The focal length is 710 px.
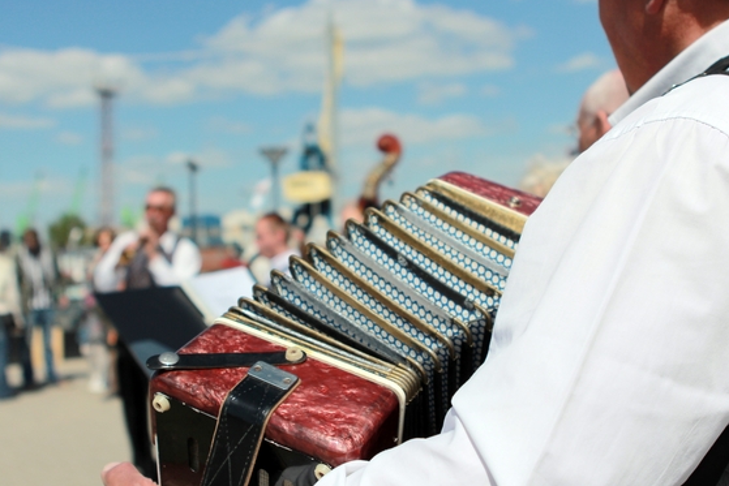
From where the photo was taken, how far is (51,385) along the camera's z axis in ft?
27.3

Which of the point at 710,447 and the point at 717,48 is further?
the point at 717,48

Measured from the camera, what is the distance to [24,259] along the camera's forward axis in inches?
311

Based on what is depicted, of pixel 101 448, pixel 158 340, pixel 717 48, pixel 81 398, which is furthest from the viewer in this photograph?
pixel 81 398

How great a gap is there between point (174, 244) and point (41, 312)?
3856 millimetres

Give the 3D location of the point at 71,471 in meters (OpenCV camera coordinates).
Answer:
(-2.08, 1.62, 5.04)

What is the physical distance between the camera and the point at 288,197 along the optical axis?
1236 cm

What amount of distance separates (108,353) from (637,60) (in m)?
7.75

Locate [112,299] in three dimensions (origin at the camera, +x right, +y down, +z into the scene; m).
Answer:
(-0.73, 0.16, 2.06)

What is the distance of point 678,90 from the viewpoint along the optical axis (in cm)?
79

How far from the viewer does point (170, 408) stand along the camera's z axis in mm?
1115

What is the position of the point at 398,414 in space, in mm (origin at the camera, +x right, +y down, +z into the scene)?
(51, 259, 1066)

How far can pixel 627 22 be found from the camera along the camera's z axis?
3.46 feet

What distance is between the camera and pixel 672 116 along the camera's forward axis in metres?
0.74

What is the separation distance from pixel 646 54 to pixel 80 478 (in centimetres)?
487

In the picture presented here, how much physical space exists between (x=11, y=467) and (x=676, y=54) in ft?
18.0

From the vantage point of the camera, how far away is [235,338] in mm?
1198

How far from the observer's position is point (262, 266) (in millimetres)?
5538

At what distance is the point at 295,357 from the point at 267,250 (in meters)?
4.44

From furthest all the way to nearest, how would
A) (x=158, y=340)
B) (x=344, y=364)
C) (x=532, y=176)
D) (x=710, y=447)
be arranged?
(x=532, y=176) > (x=158, y=340) > (x=344, y=364) > (x=710, y=447)

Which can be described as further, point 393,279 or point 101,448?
point 101,448

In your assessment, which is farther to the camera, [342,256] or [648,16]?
[342,256]

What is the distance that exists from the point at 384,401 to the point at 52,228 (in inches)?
2543
